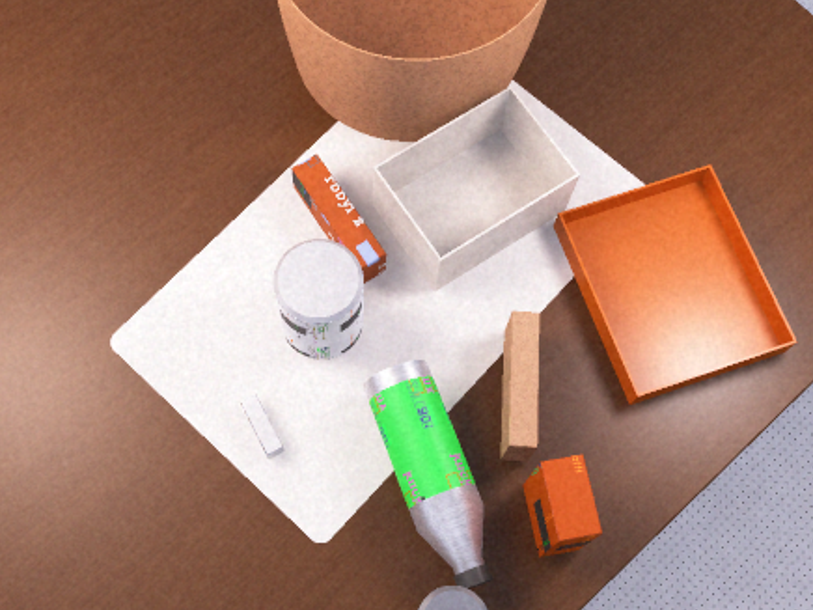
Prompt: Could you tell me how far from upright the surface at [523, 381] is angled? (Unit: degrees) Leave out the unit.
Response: 90

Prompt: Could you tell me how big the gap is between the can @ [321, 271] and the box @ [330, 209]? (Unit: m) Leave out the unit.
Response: 0.011

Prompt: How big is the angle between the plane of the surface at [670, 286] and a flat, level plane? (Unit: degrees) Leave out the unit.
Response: 0

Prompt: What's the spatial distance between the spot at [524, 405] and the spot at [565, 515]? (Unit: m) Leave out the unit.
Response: 0.108

